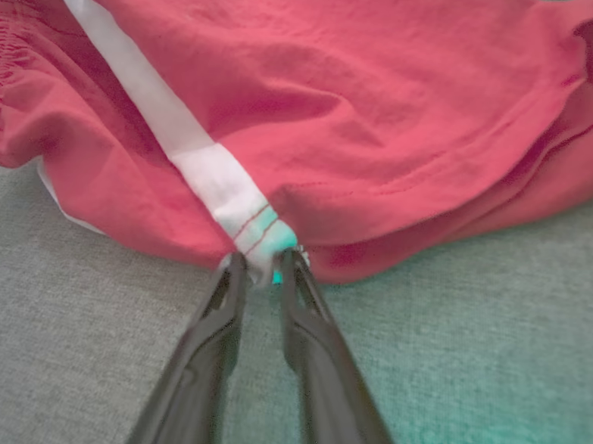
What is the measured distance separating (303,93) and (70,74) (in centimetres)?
9.7

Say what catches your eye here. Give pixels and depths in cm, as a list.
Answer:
- garment (378,82): 14.0 cm

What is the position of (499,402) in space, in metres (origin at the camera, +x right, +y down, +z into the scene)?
(0.046, 0.041, 0.088)

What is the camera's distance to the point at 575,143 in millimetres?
121

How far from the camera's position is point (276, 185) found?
0.360ft

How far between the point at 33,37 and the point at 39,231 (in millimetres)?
82

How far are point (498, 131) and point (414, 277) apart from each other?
0.055 metres

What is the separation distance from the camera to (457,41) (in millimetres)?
146

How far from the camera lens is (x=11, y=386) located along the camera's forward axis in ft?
0.330

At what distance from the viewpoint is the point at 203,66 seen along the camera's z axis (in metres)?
0.132

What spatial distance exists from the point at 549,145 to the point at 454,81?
0.039 meters

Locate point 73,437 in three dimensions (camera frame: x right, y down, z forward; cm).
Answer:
(-5.9, 5.7, 9.0)

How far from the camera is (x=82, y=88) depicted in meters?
0.144

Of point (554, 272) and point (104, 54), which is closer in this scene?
point (554, 272)

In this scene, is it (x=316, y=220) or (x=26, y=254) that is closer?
(x=316, y=220)

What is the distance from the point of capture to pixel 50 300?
119mm

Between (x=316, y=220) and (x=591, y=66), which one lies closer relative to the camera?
(x=316, y=220)

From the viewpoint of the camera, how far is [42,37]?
0.482 feet
